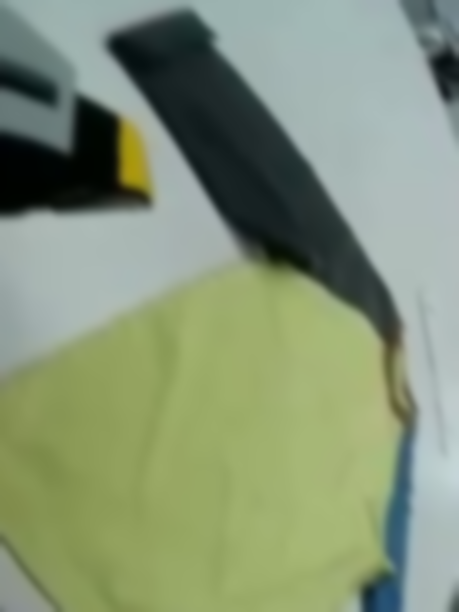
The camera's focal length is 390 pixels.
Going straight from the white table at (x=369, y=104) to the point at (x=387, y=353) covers 381 millimetres.
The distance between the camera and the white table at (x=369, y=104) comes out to 498 millimetres.
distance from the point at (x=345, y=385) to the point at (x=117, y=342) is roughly 227 millimetres
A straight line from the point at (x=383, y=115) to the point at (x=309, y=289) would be 401 millimetres long.
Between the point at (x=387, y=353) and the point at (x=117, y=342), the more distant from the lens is the point at (x=387, y=353).
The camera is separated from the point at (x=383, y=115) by 530 millimetres.
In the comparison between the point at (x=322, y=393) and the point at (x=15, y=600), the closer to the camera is the point at (x=15, y=600).
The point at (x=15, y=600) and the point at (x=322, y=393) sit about 280 millimetres from each other.
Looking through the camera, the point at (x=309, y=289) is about 326 millimetres away.
